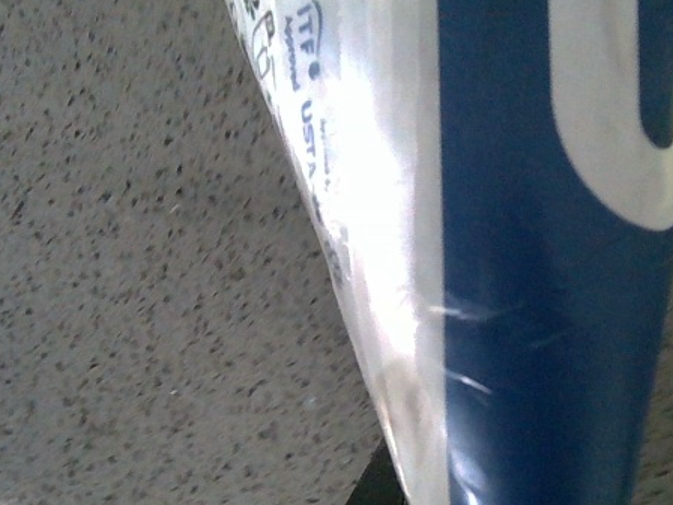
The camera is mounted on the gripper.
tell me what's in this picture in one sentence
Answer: a close-up of a shiny tennis ball can with a dark blue and white label, over a grey speckled surface.
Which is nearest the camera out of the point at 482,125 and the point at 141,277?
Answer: the point at 482,125
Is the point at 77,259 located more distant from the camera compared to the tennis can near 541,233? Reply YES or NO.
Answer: YES
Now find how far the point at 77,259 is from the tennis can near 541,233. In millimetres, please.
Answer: 164 mm
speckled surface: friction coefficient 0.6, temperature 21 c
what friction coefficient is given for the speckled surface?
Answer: 0.6
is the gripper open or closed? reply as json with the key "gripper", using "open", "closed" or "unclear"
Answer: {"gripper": "unclear"}
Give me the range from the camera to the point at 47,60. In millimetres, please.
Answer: 198 mm
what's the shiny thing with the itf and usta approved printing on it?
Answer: a tennis ball can
